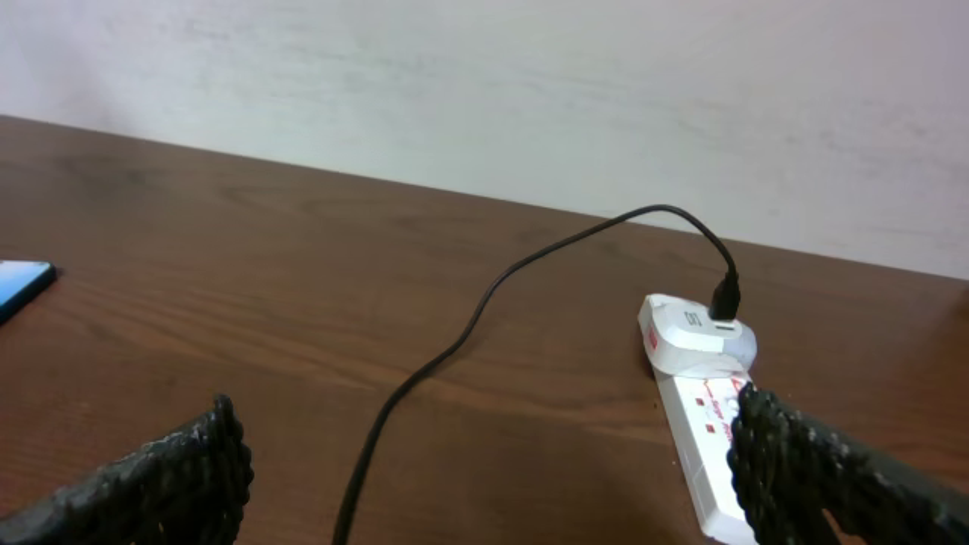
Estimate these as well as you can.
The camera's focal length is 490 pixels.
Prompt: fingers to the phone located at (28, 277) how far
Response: The phone located at (28, 277) is 0.426 metres away.

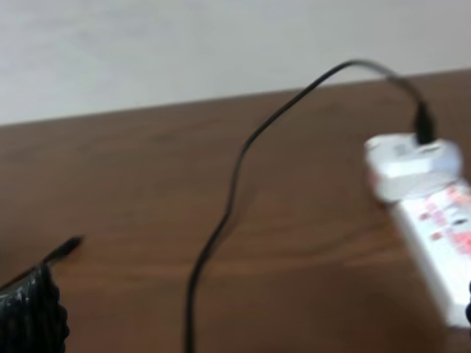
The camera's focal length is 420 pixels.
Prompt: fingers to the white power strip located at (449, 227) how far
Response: The white power strip located at (449, 227) is 0.250 metres away.

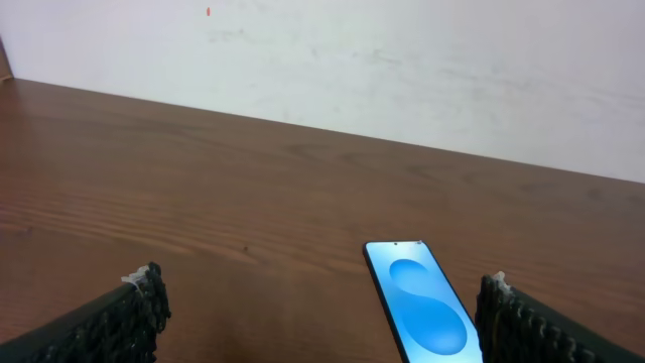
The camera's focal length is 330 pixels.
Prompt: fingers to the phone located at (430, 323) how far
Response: The phone located at (430, 323) is 0.223 metres away.

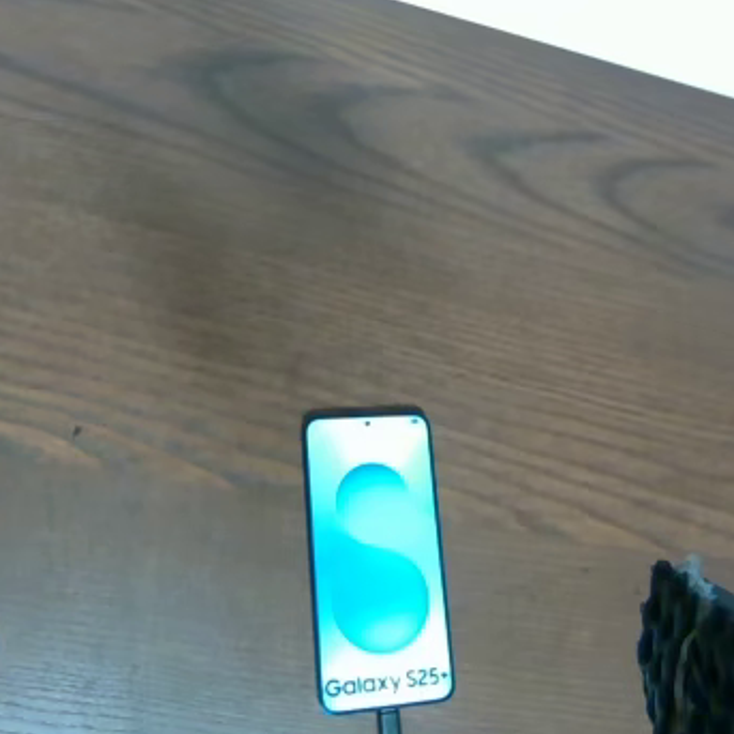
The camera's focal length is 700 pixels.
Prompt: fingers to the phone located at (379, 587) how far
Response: The phone located at (379, 587) is 0.301 metres away.

